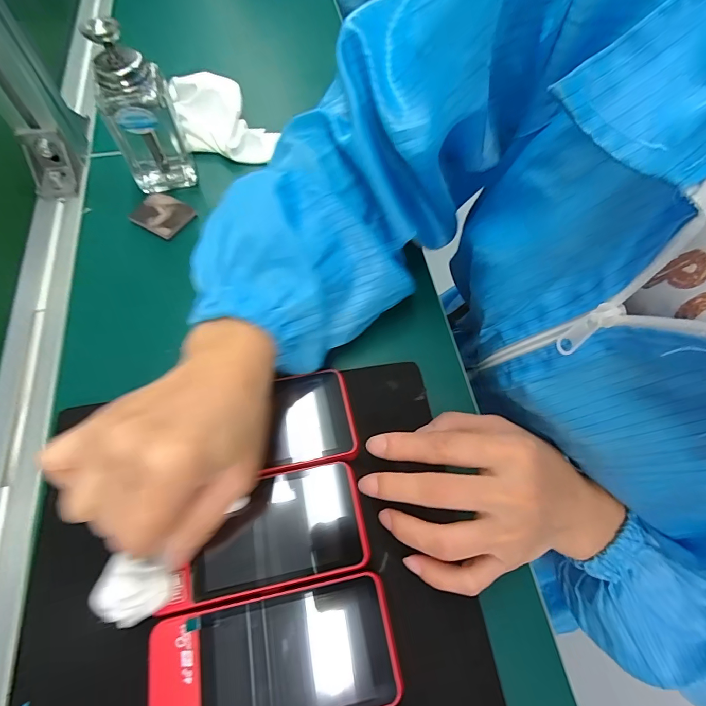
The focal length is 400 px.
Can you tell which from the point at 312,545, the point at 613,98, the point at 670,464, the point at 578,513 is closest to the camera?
the point at 613,98

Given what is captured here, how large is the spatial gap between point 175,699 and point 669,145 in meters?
0.31

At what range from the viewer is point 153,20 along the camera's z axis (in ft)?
2.11

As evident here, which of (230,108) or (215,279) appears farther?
(230,108)

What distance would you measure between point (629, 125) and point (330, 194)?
0.522 feet

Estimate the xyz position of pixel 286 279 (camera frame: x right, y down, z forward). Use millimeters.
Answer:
(-38, -41, 235)

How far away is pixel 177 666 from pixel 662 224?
293 mm

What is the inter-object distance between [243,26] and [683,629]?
3.218 feet

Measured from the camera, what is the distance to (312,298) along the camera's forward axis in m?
0.23

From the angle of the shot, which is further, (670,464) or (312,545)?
(312,545)

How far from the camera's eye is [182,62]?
71.1 centimetres

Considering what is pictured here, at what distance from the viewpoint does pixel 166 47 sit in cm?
68.1

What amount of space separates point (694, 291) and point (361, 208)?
0.633 ft

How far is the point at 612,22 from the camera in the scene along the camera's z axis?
185 millimetres

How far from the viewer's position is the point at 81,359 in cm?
35.5

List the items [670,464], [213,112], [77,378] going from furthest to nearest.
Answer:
[213,112] → [77,378] → [670,464]

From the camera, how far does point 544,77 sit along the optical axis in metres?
0.21

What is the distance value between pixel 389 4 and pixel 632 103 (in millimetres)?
186

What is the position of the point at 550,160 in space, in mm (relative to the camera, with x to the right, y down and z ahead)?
(101, -96, 209)

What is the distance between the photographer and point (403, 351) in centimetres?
31.0

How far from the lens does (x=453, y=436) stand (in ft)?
0.70

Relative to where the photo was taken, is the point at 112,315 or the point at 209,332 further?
the point at 112,315

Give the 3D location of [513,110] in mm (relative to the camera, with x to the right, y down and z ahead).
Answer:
(91, -134, 235)
